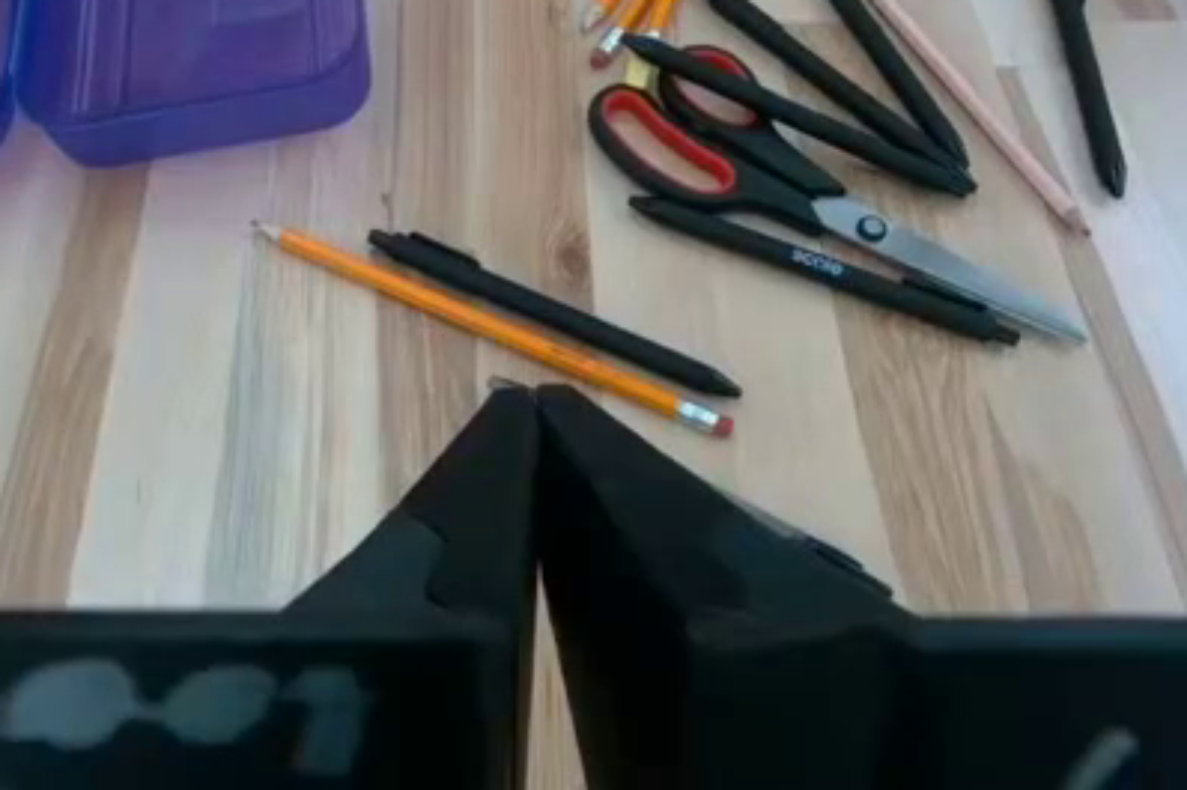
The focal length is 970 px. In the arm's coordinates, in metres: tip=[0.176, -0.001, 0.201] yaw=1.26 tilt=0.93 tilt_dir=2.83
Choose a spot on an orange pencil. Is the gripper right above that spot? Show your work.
Orange pencil: pixel (410, 293)
Where the gripper would land: (497, 714)
Error right in the image ≈ -0.028 m
Error up in the image ≈ 0.140 m
Image right, in the arm's axes = (cos(yaw), sin(yaw)) = (cos(1.26), sin(1.26)) = (0.306, 0.952)
Image up, in the arm's axes = (-sin(yaw), cos(yaw)) = (-0.952, 0.306)
Move = error right * image right + error up * image up = -0.028 * (0.306, 0.952) + 0.140 * (-0.952, 0.306) = (-0.142, 0.016) m
Goal = tip + move = (0.176, -0.001) + (-0.142, 0.016) = (0.034, 0.015) m
Length of the move = sqrt((-0.142)^2 + 0.016^2) = 0.143 m
Lined up (within 0.02 m)? 0.143 >= 0.02, so no
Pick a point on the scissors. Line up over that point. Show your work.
Scissors: pixel (723, 168)
Where the gripper would land: (497, 714)
Error right in the image ≈ 0.093 m
Error up in the image ≈ 0.194 m
Image right, in the arm's axes = (cos(yaw), sin(yaw)) = (cos(1.26), sin(1.26)) = (0.306, 0.952)
Image up, in the arm's axes = (-sin(yaw), cos(yaw)) = (-0.952, 0.306)
Move = error right * image right + error up * image up = 0.093 * (0.306, 0.952) + 0.194 * (-0.952, 0.306) = (-0.156, 0.148) m
Goal = tip + move = (0.176, -0.001) + (-0.156, 0.148) = (0.020, 0.147) m
Length of the move = sqrt((-0.156)^2 + 0.148^2) = 0.215 m
Lined up before the move (within 0.02 m)? 0.215 >= 0.02, so no
